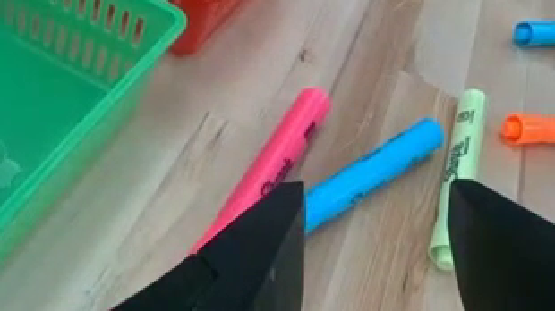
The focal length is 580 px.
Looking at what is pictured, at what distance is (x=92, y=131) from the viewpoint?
0.679 feet

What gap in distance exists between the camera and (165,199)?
0.263m

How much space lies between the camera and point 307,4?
1.208ft

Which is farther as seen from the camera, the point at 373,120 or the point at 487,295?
the point at 373,120

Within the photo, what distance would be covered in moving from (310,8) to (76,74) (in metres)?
0.153

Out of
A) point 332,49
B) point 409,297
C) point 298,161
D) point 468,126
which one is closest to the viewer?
point 409,297

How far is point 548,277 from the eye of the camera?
69 mm

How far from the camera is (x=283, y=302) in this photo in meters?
0.083

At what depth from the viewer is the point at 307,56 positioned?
13.40 inches

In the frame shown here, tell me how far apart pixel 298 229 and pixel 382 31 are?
1.004 feet

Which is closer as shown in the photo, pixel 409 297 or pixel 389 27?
pixel 409 297

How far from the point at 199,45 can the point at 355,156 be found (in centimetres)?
10.1

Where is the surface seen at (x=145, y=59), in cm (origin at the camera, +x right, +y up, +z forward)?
(-5.1, 3.8, 23.1)

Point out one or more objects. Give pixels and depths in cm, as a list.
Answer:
- pink marker [273,161]: 26.8 cm

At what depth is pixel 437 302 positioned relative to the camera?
0.883 feet

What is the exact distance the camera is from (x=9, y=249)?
0.754 ft

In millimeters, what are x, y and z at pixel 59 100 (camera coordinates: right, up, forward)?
(-99, 26, 275)

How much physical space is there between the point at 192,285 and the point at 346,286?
202mm
